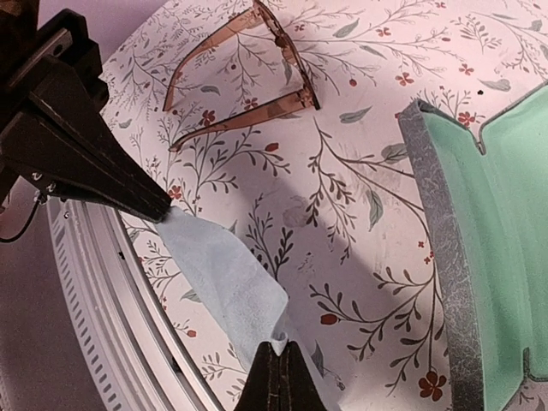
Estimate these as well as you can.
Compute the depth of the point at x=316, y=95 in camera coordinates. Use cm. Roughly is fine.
22
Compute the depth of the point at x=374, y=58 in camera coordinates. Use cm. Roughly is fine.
22
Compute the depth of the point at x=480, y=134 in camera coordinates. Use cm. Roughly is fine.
16
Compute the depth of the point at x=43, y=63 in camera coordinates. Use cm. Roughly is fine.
9
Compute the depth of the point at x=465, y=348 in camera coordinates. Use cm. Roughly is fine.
9
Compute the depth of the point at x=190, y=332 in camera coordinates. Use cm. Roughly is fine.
20
